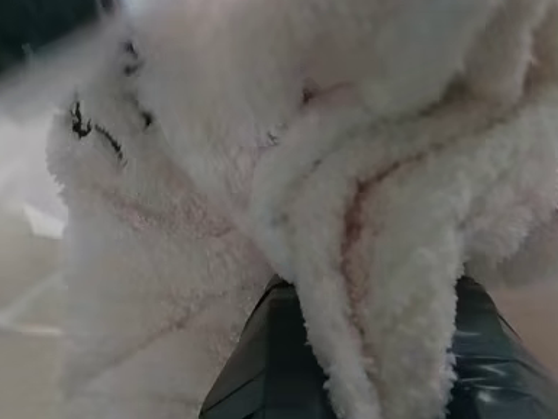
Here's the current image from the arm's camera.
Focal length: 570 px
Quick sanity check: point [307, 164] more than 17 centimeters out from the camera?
no

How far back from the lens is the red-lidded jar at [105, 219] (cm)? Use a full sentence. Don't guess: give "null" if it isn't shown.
null

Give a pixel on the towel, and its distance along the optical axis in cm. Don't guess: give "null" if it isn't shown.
[373, 200], 6.5 centimeters

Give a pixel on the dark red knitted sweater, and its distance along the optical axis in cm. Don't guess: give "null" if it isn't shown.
null

